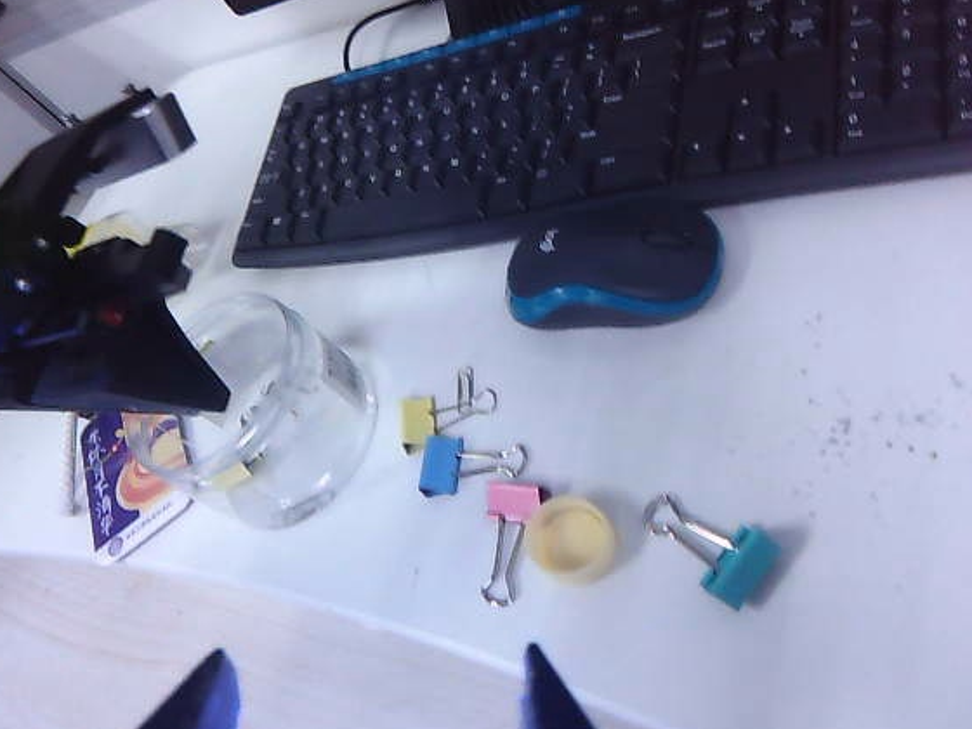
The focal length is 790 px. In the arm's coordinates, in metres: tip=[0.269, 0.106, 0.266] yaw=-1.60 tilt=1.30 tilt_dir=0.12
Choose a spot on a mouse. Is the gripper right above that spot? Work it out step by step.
Mouse: at (620, 264)
Spot straight below the gripper: below the picture
Gap right in the picture ≈ 0.001 m
Gap up in the picture ≈ 0.209 m
Picture right, in the arm's axes = (cos(yaw), sin(yaw)) = (cos(-1.60), sin(-1.60)) = (-0.029, -1.000)
Picture up, in the arm's axes = (-sin(yaw), cos(yaw)) = (1.000, -0.029)
Move = gap right × picture right + gap up × picture up = 0.001 × (-0.029, -1.000) + 0.209 × (1.000, -0.029) = (0.209, -0.007) m
Goal = tip + move = (0.269, 0.106) + (0.209, -0.007) = (0.478, 0.099) m
Distance to move = √(0.209² + (-0.007)²) = 0.209 m
Lined up (within 0.02 m)? 0.209 ≥ 0.02, so no
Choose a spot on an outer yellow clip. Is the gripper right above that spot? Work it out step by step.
Outer yellow clip: at (417, 424)
Spot straight below the gripper: below the picture
Gap right in the picture ≈ -0.112 m
Gap up in the picture ≈ 0.181 m
Picture right, in the arm's axes = (cos(yaw), sin(yaw)) = (cos(-1.60), sin(-1.60)) = (-0.029, -1.000)
Picture up, in the arm's axes = (-sin(yaw), cos(yaw)) = (1.000, -0.029)
Move = gap right × picture right + gap up × picture up = -0.112 × (-0.029, -1.000) + 0.181 × (1.000, -0.029) = (0.184, 0.107) m
Goal = tip + move = (0.269, 0.106) + (0.184, 0.107) = (0.453, 0.213) m
Distance to move = √(0.184² + 0.107²) = 0.213 m
Lined up (within 0.02 m)? 0.213 ≥ 0.02, so no
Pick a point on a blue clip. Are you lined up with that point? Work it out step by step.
Blue clip: at (443, 466)
Spot straight below the gripper: below the picture
Gap right in the picture ≈ -0.099 m
Gap up in the picture ≈ 0.155 m
Picture right, in the arm's axes = (cos(yaw), sin(yaw)) = (cos(-1.60), sin(-1.60)) = (-0.029, -1.000)
Picture up, in the arm's axes = (-sin(yaw), cos(yaw)) = (1.000, -0.029)
Move = gap right × picture right + gap up × picture up = -0.099 × (-0.029, -1.000) + 0.155 × (1.000, -0.029) = (0.158, 0.095) m
Goal = tip + move = (0.269, 0.106) + (0.158, 0.095) = (0.427, 0.201) m
Distance to move = √(0.158² + 0.095²) = 0.184 m
Lined up (within 0.02 m)? 0.184 ≥ 0.02, so no
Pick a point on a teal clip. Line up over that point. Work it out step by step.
Teal clip: at (738, 566)
Spot straight below the gripper: below the picture
Gap right in the picture ≈ 0.017 m
Gap up in the picture ≈ 0.084 m
Picture right, in the arm's axes = (cos(yaw), sin(yaw)) = (cos(-1.60), sin(-1.60)) = (-0.029, -1.000)
Picture up, in the arm's axes = (-sin(yaw), cos(yaw)) = (1.000, -0.029)
Move = gap right × picture right + gap up × picture up = 0.017 × (-0.029, -1.000) + 0.084 × (1.000, -0.029) = (0.084, -0.019) m
Goal = tip + move = (0.269, 0.106) + (0.084, -0.019) = (0.353, 0.087) m
Distance to move = √(0.084² + (-0.019)²) = 0.086 m
Lined up already (within 0.02 m)? 0.086 ≥ 0.02, so no
